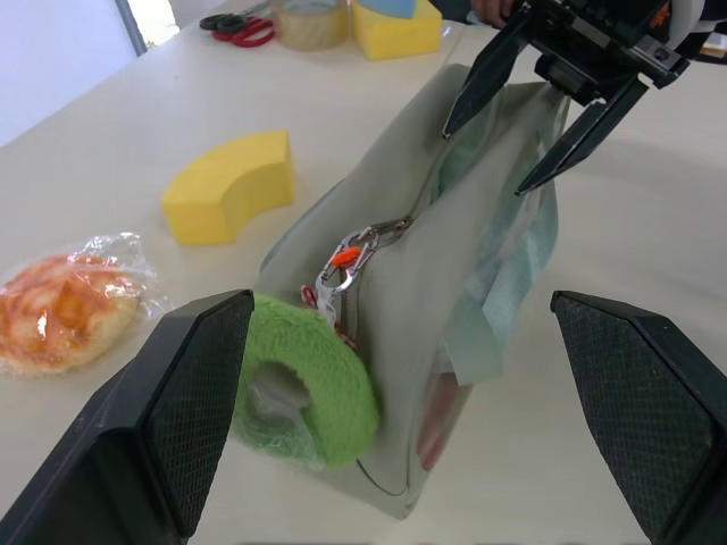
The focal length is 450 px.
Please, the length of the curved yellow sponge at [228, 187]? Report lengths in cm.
around 11.7 centimeters

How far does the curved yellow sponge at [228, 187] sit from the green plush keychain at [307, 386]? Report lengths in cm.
About 25.9 centimeters, straight-line.

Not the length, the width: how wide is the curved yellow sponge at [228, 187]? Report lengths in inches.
About 2.6 inches, judging by the image.

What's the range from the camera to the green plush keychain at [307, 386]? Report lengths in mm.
Depth: 136 millimeters.

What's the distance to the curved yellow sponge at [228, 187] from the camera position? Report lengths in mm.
Roughly 355 millimeters from the viewpoint.

